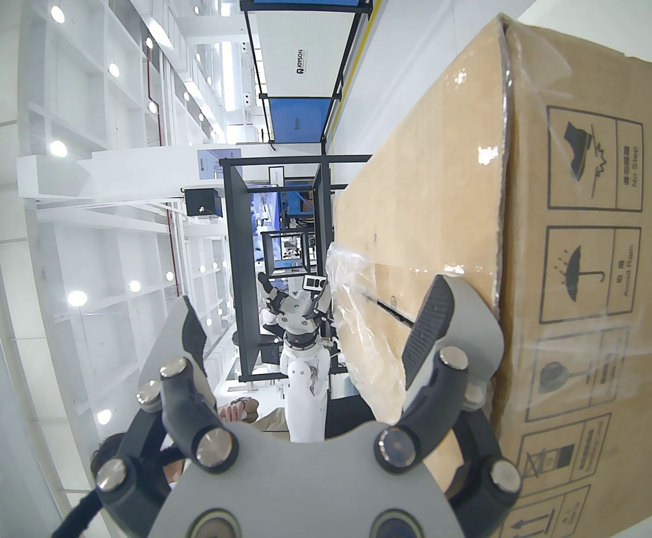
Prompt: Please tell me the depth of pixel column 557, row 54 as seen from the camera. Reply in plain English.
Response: Seen from the camera, pixel column 557, row 54 lies at a depth of 6.9 centimeters.

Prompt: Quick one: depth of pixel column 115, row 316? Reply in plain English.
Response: Pixel column 115, row 316 has a depth from the camera of 340.4 centimeters.

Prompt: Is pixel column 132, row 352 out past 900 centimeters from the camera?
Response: no

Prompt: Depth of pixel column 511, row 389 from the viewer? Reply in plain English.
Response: The depth of pixel column 511, row 389 is 8.4 centimeters.

